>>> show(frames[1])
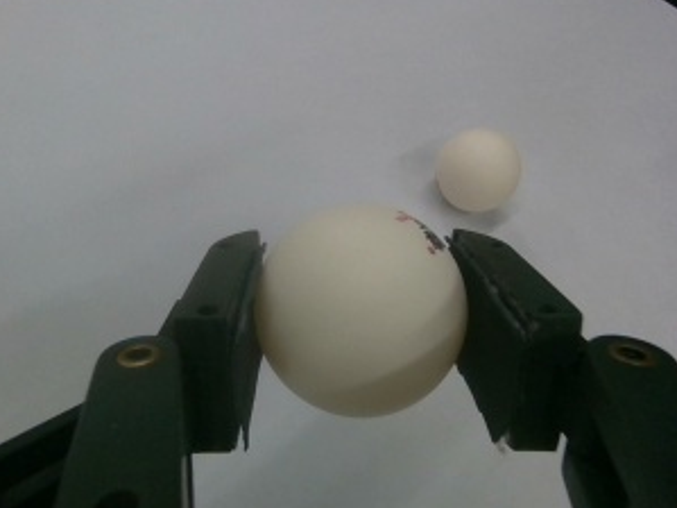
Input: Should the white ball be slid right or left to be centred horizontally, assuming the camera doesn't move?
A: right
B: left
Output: B
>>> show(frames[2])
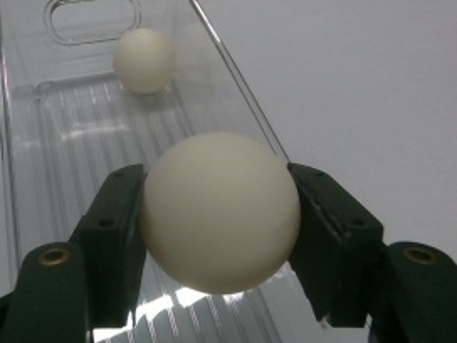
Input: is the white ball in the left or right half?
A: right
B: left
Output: B
